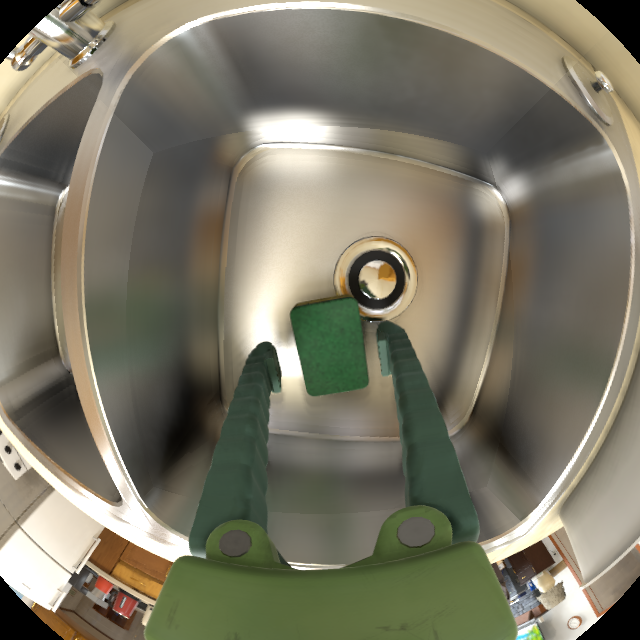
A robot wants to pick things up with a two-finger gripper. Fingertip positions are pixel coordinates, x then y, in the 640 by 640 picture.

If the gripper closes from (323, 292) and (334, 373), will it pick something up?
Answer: No

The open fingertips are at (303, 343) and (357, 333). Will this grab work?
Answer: No

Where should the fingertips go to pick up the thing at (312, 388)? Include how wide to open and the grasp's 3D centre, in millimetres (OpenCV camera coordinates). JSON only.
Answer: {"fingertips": [[290, 349], [371, 335]], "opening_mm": 87, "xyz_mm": [11, 24, 257]}

